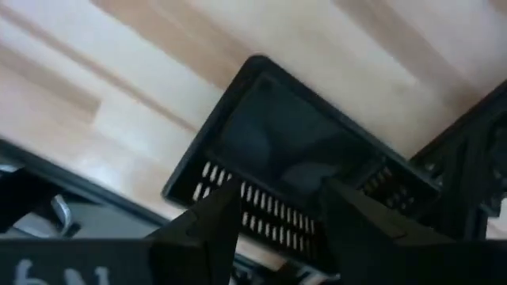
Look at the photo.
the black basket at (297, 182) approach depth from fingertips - 92 mm
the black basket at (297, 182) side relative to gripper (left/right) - Right
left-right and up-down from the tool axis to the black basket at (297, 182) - 24 mm to the right, then 49 mm down
